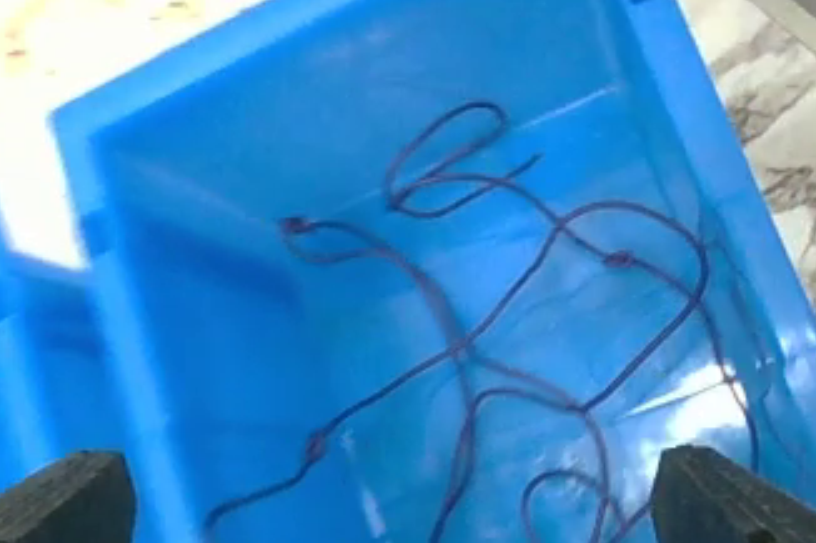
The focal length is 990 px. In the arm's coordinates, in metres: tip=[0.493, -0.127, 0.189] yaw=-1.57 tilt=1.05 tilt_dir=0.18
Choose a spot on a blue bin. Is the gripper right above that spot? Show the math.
Blue bin: pixel (529, 1)
Where the gripper would land: (569, 485)
Error right in the image ≈ 0.006 m (measured in the arm's xy plane; from this camera angle, the point appears left of the landing spot)
Error up in the image ≈ 0.121 m
Image right, in the arm's axes = (cos(yaw), sin(yaw)) = (cos(-1.57), sin(-1.57)) = (0.001, -1.000)
Image up, in the arm's axes = (-sin(yaw), cos(yaw)) = (1.000, 0.001)
Move = error right × image right + error up × image up = 0.006 × (0.001, -1.000) + 0.121 × (1.000, 0.001) = (0.121, -0.006) m
Target = tip + move = (0.493, -0.127) + (0.121, -0.006) = (0.614, -0.133) m
Length of the move = √(0.121² + (-0.006)²) = 0.121 m
Lined up (within 0.02 m)? 0.121 ≥ 0.02, so no
